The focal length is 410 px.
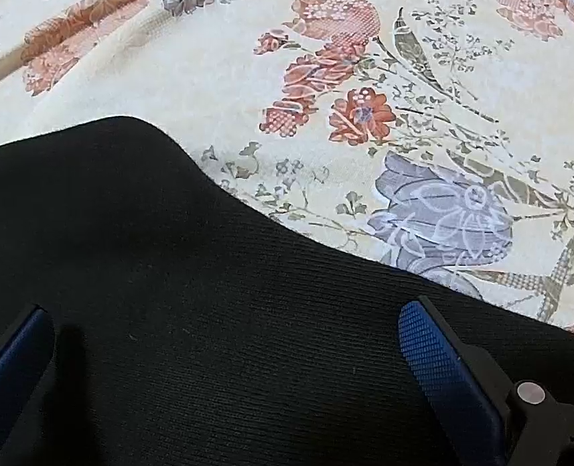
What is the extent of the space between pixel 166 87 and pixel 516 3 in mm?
221

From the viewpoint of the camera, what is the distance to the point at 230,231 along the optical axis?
0.121 meters

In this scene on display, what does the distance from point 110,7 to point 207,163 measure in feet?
0.542

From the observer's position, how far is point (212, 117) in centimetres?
16.5

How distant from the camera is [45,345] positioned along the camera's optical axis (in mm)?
95

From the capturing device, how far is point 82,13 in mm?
219

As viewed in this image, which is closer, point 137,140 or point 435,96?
point 137,140

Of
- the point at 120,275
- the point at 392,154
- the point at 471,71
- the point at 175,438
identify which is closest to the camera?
the point at 175,438

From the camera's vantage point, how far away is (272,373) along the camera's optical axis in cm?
10.2

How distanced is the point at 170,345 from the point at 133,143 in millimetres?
68

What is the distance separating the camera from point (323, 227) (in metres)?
0.135

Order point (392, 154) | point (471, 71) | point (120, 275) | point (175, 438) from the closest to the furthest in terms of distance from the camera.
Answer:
point (175, 438) → point (120, 275) → point (392, 154) → point (471, 71)

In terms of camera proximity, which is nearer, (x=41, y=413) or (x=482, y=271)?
(x=41, y=413)

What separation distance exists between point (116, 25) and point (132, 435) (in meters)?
0.228

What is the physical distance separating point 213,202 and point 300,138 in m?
0.048

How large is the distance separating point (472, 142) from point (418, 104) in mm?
29

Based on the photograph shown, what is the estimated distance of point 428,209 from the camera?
0.136 meters

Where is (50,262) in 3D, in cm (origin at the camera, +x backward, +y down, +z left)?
(-11.7, 1.1, 7.5)

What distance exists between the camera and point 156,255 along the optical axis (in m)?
0.118

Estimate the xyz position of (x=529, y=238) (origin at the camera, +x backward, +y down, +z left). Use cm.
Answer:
(-12.7, 0.4, -8.5)

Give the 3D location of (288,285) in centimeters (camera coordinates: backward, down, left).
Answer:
(-11.4, 1.4, -0.1)

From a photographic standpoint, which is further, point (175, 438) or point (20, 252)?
point (20, 252)

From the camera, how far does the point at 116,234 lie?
0.392ft
